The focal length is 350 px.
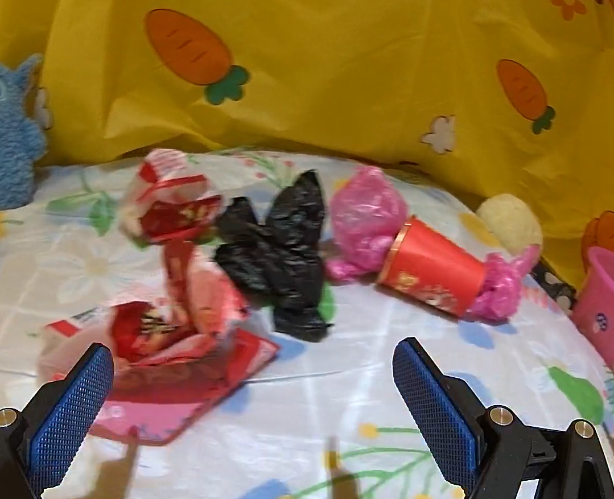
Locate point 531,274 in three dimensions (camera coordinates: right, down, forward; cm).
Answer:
(43.7, 4.6, 56.4)

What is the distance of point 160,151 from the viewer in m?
0.259

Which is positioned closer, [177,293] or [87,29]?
[177,293]

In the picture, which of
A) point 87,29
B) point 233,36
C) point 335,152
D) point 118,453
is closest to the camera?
point 118,453

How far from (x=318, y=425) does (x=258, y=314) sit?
95 mm

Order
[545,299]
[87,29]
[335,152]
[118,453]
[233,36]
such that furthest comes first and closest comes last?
1. [335,152]
2. [233,36]
3. [545,299]
4. [87,29]
5. [118,453]

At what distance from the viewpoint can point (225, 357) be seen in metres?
0.173

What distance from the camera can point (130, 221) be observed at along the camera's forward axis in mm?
270

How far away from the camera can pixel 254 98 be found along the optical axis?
0.431 m

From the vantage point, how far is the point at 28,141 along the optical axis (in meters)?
0.279

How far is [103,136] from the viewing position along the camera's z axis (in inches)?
12.93

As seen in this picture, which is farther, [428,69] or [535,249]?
[428,69]

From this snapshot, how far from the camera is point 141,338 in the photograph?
0.510 feet

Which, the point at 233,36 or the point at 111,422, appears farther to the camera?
the point at 233,36

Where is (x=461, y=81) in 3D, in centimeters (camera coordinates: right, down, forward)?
(23.5, -24.0, 42.9)

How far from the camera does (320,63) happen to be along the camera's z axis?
384mm

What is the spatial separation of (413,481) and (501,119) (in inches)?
23.30

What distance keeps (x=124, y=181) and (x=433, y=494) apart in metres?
0.408

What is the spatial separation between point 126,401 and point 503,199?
0.573m

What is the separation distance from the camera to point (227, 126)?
0.449 meters

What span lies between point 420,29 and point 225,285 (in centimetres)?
37.0

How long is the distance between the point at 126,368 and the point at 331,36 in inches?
15.64

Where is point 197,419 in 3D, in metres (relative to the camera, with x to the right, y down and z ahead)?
(-0.057, 0.094, 0.166)
